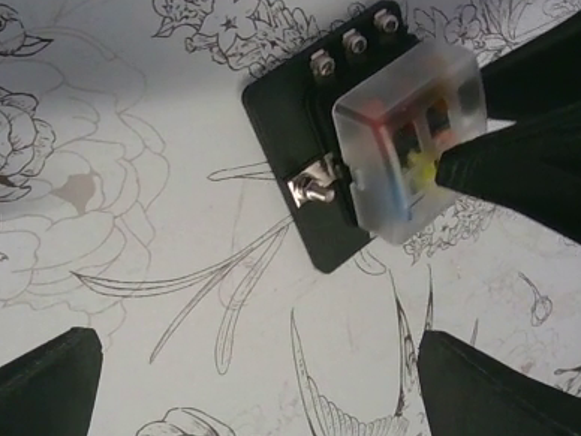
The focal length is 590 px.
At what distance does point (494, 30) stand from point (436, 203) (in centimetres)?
9.0

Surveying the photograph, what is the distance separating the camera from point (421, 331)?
0.979 ft

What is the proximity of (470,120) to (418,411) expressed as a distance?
0.176m

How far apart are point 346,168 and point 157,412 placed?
11.9 cm

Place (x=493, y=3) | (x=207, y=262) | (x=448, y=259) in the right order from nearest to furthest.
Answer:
(x=207, y=262) < (x=493, y=3) < (x=448, y=259)

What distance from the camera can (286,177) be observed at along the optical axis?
218mm

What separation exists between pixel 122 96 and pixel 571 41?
14.4 centimetres

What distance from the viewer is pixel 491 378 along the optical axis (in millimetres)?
105

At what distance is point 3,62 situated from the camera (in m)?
0.159

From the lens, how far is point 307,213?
0.227 metres

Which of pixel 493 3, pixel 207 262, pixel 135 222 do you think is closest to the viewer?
pixel 135 222

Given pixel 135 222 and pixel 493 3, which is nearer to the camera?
pixel 135 222

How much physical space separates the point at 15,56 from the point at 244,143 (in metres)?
0.078

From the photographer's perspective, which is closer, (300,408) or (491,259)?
(300,408)

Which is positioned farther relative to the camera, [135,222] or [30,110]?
[135,222]

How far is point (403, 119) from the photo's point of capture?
0.652ft

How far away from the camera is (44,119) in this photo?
16.9 centimetres

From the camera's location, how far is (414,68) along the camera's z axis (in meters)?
0.206

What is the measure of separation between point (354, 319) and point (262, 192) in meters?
0.084

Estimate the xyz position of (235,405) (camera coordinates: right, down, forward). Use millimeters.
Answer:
(-23, 80, 243)

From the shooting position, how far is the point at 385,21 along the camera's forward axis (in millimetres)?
217

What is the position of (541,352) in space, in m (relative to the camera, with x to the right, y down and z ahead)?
(0.160, 0.086, 0.374)

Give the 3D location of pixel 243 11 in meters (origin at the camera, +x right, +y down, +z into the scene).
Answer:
(-0.015, -0.066, 0.194)
